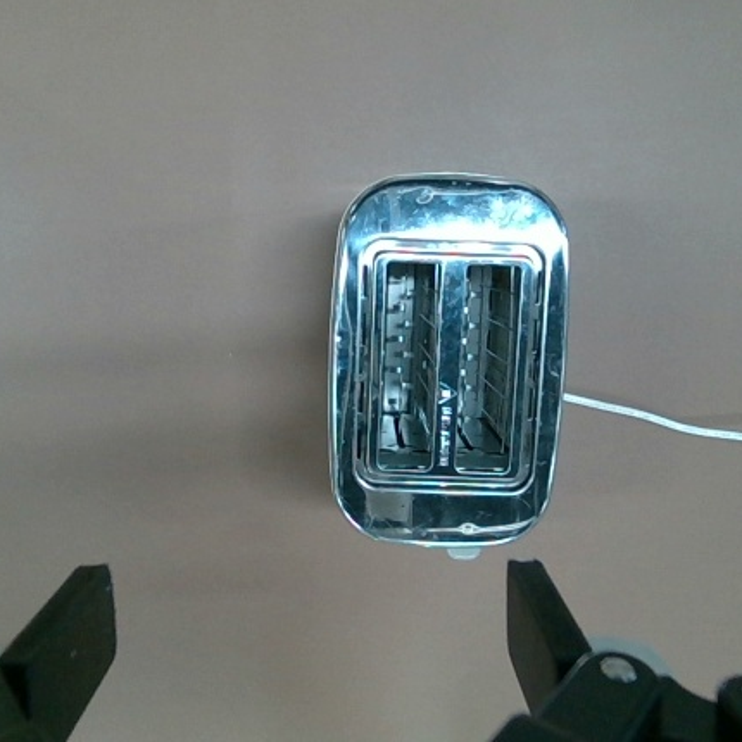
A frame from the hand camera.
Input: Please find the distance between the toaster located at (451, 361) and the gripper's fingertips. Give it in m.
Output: Approximately 0.301 m.
